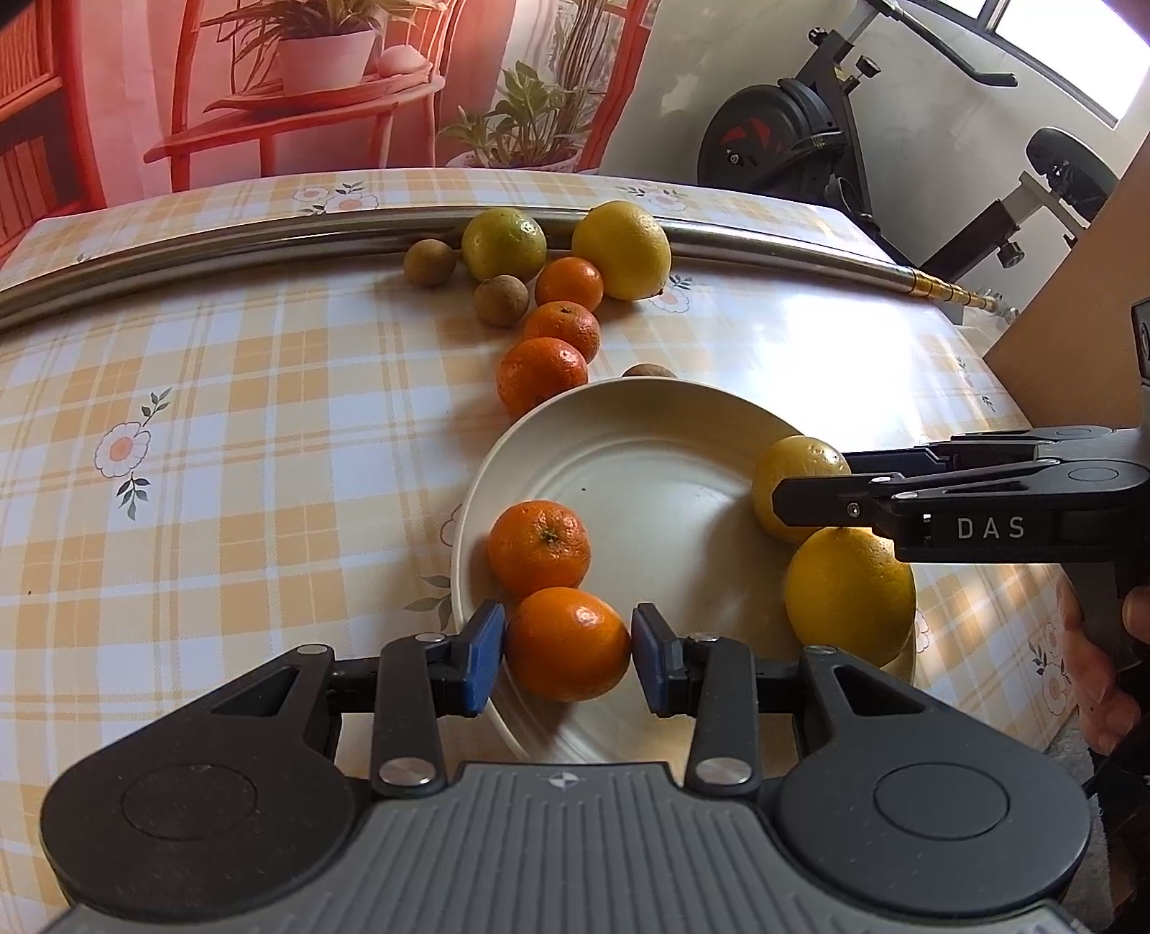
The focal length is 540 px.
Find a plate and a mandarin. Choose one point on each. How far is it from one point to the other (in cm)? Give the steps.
Plate: pixel (652, 458), depth ≈ 23.9 cm
Mandarin: pixel (565, 644), depth ≈ 13.2 cm
Offset across the image ≈ 6.5 cm
Depth offset = 23.9 − 13.2 = 10.7 cm
Straight-line distance = √(offset across the image² + depth offset²) = √(6.5² + 10.7²) = 12.5 cm
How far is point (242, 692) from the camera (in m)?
0.072
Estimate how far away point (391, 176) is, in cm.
35.5
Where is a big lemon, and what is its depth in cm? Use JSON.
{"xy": [848, 595], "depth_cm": 17.1}
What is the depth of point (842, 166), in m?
0.887
